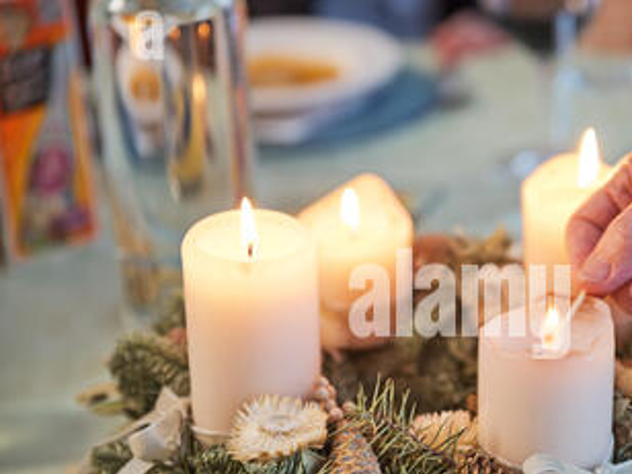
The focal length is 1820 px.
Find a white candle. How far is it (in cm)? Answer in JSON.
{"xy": [249, 312], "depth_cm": 88.4}
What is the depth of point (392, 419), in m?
0.899
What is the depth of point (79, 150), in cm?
132.0
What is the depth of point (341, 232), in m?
0.989
